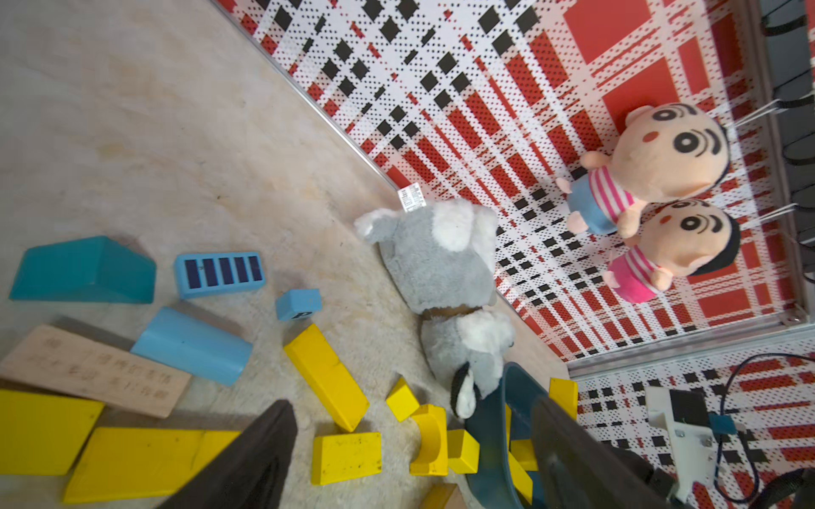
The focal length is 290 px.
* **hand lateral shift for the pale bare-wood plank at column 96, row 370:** Left 0.173 metres.
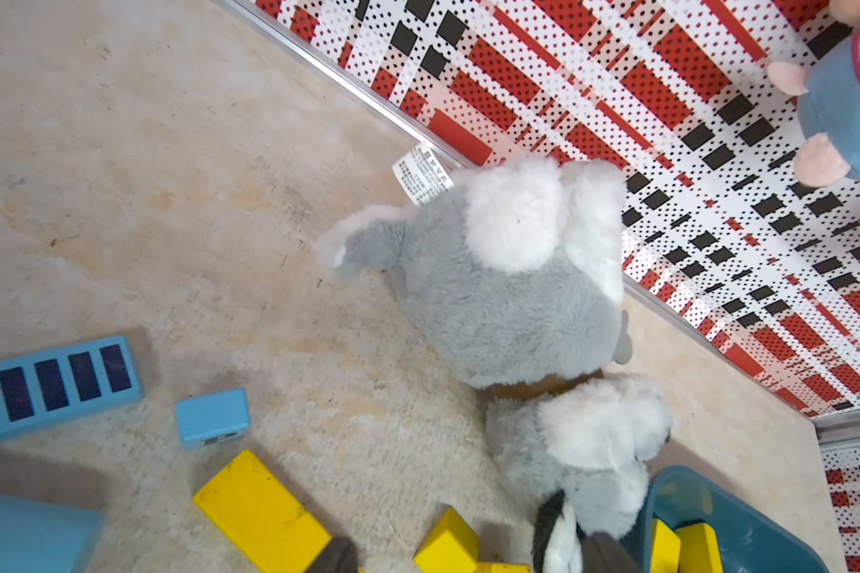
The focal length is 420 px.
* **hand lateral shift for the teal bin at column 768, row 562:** Right 0.269 metres.
